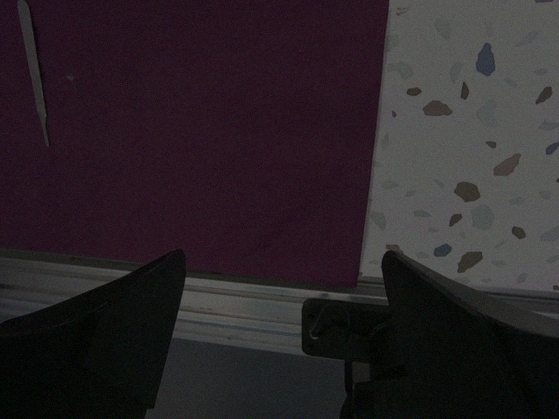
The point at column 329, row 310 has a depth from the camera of 35 centimetres.
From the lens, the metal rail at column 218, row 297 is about 37 centimetres away.
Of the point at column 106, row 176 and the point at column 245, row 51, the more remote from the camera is the point at column 106, row 176.
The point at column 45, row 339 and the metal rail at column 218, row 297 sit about 32 centimetres from each other.
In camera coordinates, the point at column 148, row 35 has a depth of 28 centimetres.
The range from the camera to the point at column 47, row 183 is 36 centimetres.
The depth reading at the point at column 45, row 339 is 6 centimetres.
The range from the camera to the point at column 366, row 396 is 24 centimetres.
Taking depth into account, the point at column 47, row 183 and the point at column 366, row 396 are 37 centimetres apart.
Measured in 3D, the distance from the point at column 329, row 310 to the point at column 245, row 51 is 25 centimetres.
